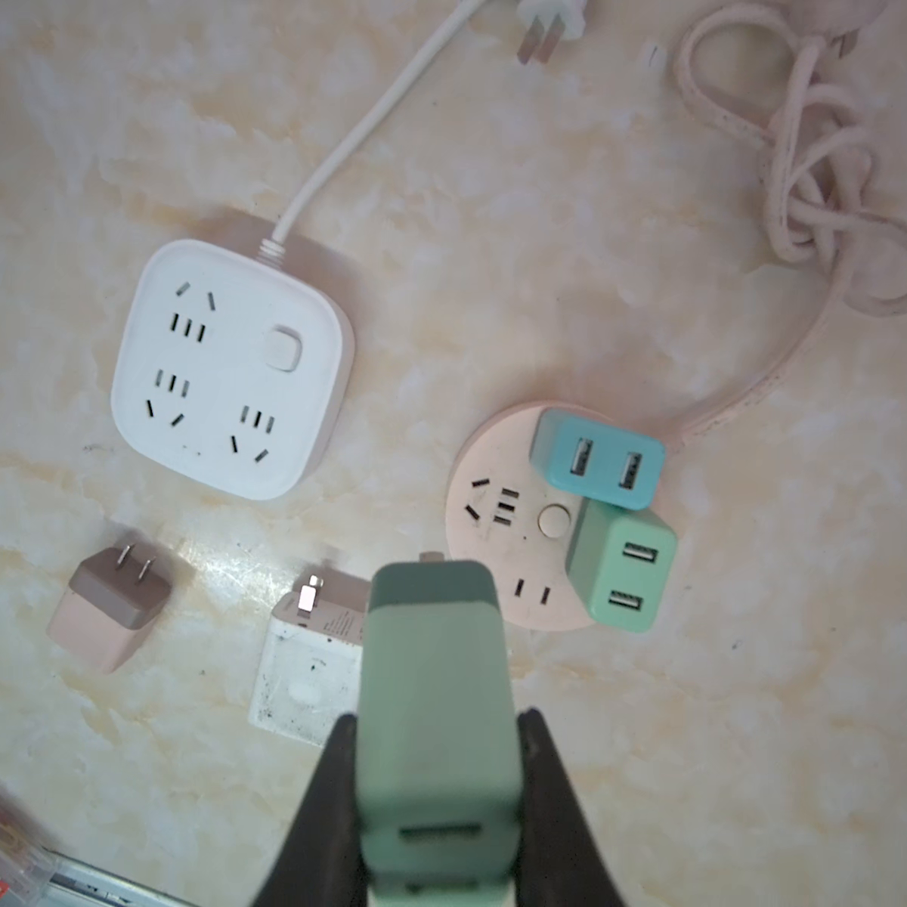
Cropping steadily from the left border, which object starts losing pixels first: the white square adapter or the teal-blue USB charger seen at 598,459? the white square adapter
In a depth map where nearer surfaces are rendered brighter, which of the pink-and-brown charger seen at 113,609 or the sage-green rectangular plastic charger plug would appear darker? the pink-and-brown charger
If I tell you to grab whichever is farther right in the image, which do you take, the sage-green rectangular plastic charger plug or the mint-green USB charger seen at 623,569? the mint-green USB charger
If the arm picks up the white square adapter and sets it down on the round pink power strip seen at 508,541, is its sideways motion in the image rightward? yes
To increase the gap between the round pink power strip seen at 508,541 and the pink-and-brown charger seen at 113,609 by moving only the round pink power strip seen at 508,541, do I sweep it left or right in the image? right
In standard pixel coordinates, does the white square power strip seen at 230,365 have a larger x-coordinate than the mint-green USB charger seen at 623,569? no
